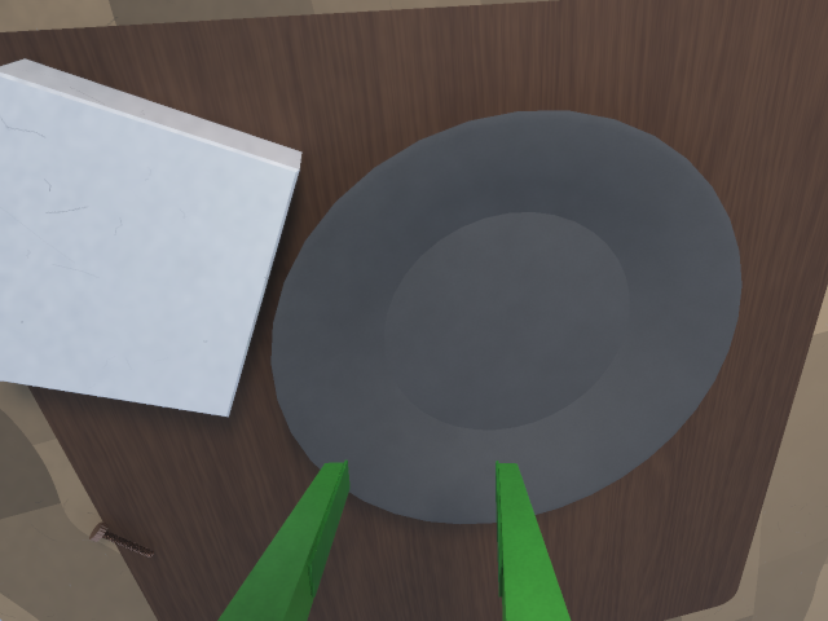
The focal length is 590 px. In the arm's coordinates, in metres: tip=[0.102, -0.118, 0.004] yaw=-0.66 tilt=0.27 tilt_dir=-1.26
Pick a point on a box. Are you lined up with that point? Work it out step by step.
Box: at (122, 242)
Where the gripper would land: (398, 345)
Offset right in the image ≈ -0.076 m
Offset up in the image ≈ 0.057 m
Image right, in the arm's axes = (cos(yaw), sin(yaw)) = (cos(-0.66), sin(-0.66)) = (0.790, -0.613)
Image up, in the arm's axes = (-sin(yaw), cos(yaw)) = (0.613, 0.790)
Move = offset right × image right + offset up × image up = -0.076 × (0.790, -0.613) + 0.057 × (0.613, 0.790) = (-0.025, 0.092) m
Goal = tip + move = (0.102, -0.118) + (-0.025, 0.092) = (0.077, -0.026) m
Distance to move = √((-0.025)² + 0.092²) = 0.095 m
Lined up (within 0.02 m)? 0.095 ≥ 0.02, so no
